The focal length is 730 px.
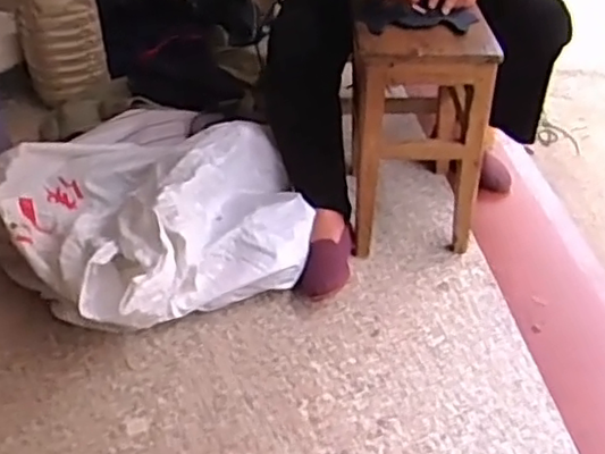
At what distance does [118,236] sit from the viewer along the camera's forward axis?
48.17 inches

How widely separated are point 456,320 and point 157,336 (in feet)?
1.701

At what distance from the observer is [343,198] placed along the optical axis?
1.455 m

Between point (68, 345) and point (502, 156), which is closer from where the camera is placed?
point (68, 345)

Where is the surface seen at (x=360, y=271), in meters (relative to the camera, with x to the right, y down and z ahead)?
(0.110, 0.083, 1.380)

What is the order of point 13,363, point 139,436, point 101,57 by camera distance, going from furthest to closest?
point 101,57, point 13,363, point 139,436

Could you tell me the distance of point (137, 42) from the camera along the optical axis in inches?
83.33

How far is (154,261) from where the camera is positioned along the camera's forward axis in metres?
1.123

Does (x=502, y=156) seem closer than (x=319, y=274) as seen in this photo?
No

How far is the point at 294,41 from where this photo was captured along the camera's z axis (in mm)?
1458

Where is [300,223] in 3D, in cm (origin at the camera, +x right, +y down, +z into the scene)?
(-0.3, -0.8, 133.0)

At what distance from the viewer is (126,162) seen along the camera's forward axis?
1.450 meters

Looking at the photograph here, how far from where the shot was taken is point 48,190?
1.421 metres

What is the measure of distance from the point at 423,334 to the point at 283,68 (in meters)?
0.602

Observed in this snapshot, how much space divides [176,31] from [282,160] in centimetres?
85.5

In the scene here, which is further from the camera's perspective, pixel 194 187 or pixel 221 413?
pixel 194 187

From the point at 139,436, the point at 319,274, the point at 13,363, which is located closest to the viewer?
the point at 139,436

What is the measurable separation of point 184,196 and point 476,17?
598mm

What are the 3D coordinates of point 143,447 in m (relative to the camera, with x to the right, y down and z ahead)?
(-0.225, 0.314, 1.084)

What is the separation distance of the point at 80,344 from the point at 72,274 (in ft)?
0.441

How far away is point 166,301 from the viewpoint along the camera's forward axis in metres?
1.147

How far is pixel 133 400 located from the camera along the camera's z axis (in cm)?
115.3

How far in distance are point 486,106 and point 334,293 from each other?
429 mm
